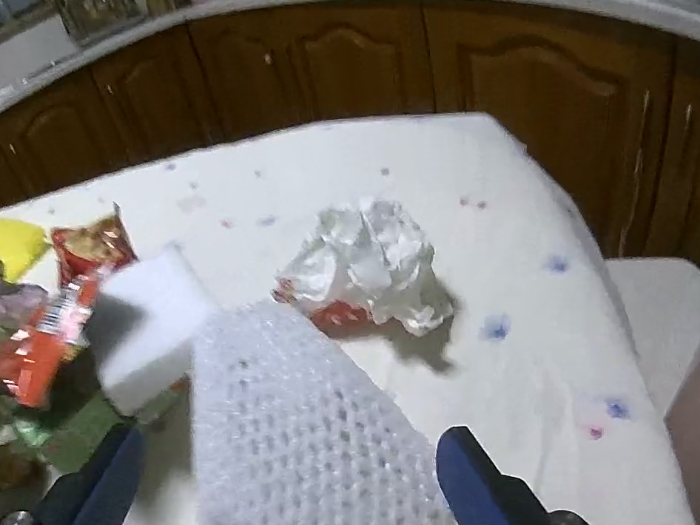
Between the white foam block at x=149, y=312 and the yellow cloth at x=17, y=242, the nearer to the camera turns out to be the white foam block.
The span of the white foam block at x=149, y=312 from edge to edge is 57 mm.
